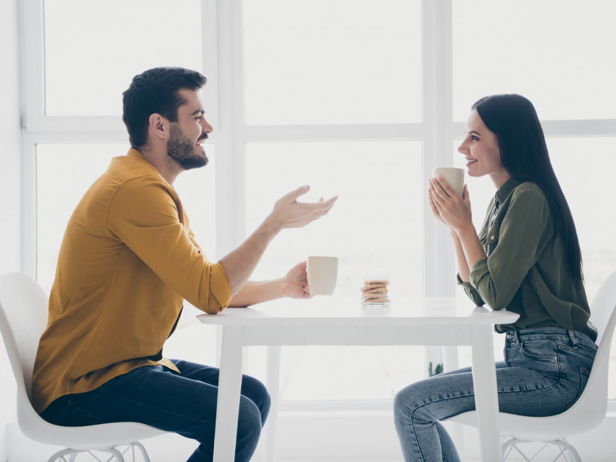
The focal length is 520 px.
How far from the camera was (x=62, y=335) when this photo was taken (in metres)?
1.25

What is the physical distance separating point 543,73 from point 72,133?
86.1 inches

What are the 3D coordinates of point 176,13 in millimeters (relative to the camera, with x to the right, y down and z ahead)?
(-614, -1016, 2435)

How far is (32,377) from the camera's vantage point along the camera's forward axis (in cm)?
127

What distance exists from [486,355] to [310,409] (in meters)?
1.46

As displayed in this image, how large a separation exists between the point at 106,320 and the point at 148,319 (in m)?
0.10

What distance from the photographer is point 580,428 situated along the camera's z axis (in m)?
1.22

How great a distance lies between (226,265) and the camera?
1252 millimetres

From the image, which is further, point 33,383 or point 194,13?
point 194,13

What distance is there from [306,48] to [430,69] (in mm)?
587

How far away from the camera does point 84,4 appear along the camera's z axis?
8.15ft

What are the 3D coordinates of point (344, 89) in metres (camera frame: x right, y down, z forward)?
(0.17, -0.66, 2.41)

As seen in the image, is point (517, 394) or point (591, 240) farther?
point (591, 240)

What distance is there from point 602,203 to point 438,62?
3.24 feet

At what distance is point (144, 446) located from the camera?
227 cm

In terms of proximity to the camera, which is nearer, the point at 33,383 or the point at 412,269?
the point at 33,383

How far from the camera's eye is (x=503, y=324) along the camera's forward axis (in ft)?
4.53

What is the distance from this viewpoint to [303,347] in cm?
249

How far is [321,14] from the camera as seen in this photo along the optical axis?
7.97 ft

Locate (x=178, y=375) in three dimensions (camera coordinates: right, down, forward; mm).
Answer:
(-314, 352, 1269)

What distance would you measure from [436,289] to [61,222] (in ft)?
5.83
